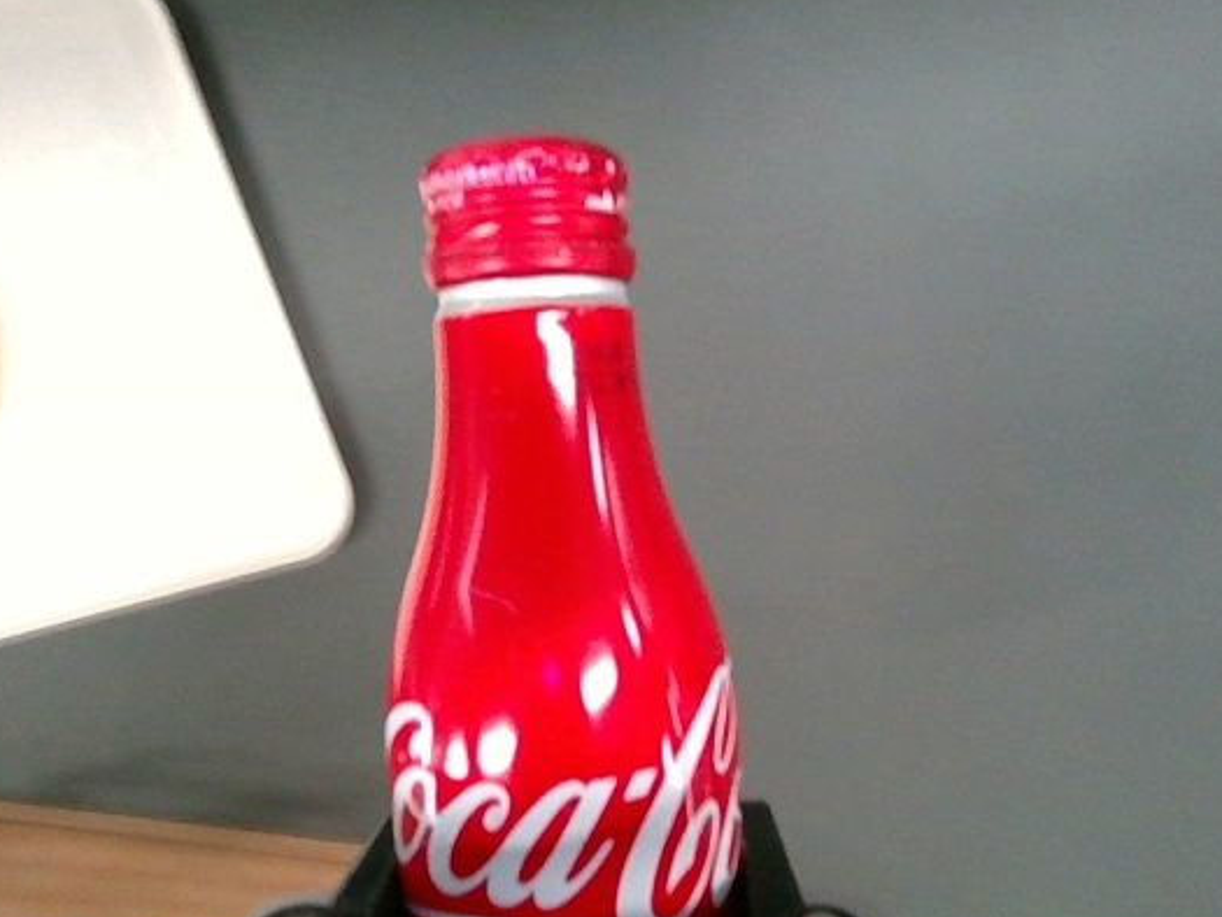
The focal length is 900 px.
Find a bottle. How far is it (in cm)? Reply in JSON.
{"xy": [559, 676], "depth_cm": 11.0}
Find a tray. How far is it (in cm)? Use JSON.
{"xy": [82, 420], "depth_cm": 41.4}
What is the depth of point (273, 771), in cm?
48.9
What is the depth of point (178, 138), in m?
0.377
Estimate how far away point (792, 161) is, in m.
0.399
